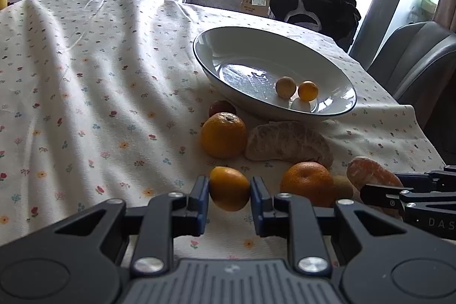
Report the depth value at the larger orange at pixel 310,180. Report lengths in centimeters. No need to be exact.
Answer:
Maybe 19 cm.
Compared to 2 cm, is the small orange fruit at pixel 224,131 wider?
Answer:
Yes
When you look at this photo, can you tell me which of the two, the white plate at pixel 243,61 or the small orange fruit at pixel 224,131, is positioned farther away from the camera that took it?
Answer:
Probably the white plate.
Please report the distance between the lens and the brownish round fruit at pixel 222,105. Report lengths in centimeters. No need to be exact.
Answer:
Looks like 26 cm.
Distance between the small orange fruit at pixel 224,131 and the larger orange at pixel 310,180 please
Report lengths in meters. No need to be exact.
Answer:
They're about 0.08 m apart.
